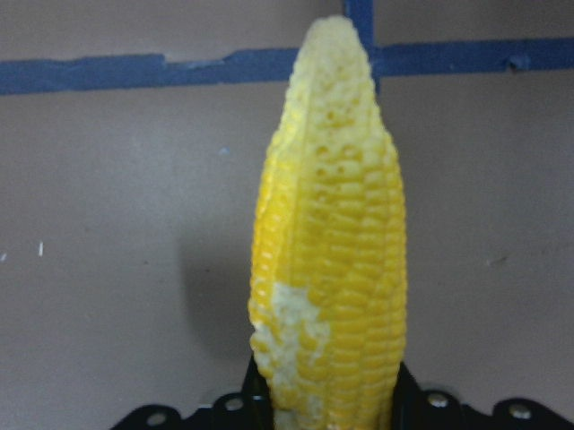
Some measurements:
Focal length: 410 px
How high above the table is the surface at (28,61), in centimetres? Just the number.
0.0
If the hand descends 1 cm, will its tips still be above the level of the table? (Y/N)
Y
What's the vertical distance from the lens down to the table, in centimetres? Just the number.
16.5
